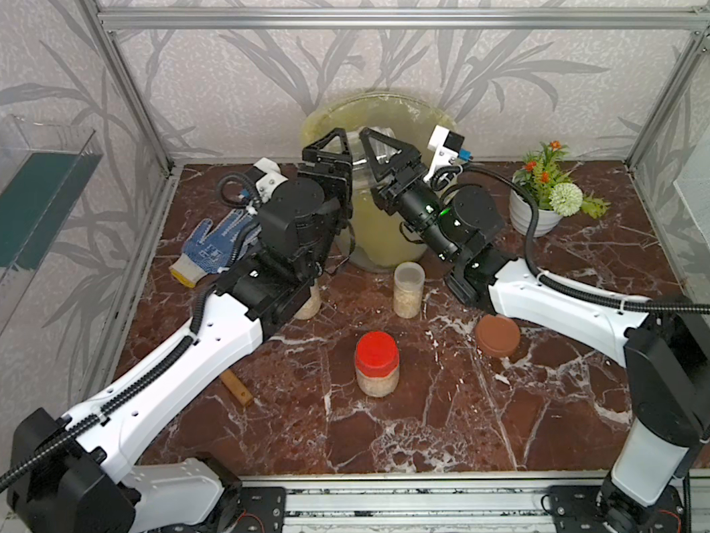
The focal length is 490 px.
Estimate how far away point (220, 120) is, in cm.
118.0
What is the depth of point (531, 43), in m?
1.033
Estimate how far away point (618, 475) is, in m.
0.638
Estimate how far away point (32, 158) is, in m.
0.799
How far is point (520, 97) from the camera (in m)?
1.138
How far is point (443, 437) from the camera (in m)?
0.825
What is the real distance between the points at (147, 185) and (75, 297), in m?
0.364
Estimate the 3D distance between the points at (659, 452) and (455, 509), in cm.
35.0
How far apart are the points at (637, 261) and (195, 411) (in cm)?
92.8
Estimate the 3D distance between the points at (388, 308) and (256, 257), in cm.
45.4
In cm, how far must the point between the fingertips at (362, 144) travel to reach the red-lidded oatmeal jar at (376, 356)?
33.4
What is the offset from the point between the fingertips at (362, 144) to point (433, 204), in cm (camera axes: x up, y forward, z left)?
-8.7, -4.6, -9.8
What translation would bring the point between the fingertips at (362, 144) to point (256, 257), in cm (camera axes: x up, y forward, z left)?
-15.0, -13.5, 11.9
